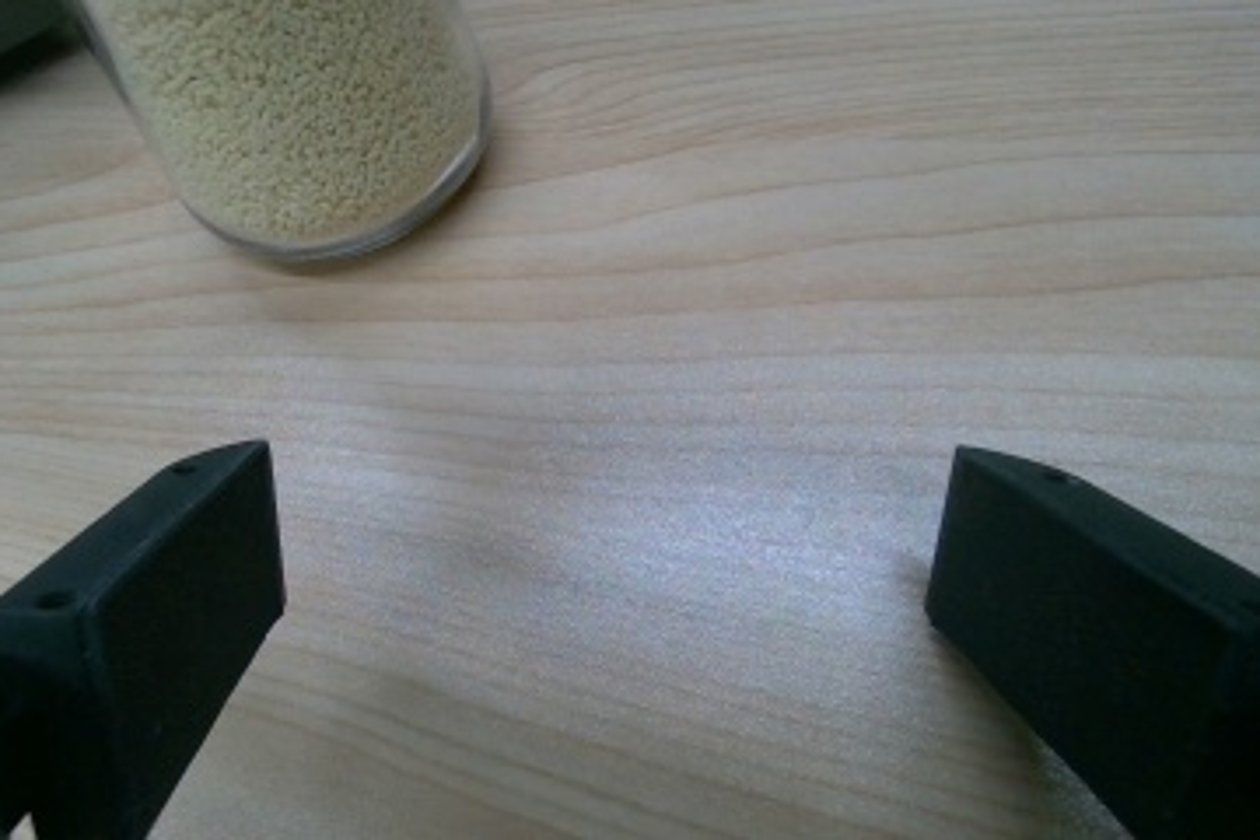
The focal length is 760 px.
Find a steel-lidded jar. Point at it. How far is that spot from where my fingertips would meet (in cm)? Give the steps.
Where the fingertips would meet: at (598, 464), depth ≈ 11.2 cm
Steel-lidded jar: at (309, 99), depth ≈ 12.9 cm
Forward = object depth − fingertip depth = 12.9 − 11.2 = 1.7 cm
Right of the fingertips ≈ -4.8 cm
Down from the fingertips ≈ -6.1 cm
Distance = √(forward² + right² + down²) = √(1.7² + (-4.8)² + (-6.1)²) = 7.9 cm
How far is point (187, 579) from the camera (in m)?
0.07
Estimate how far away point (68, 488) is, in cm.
14.2
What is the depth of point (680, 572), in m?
0.11
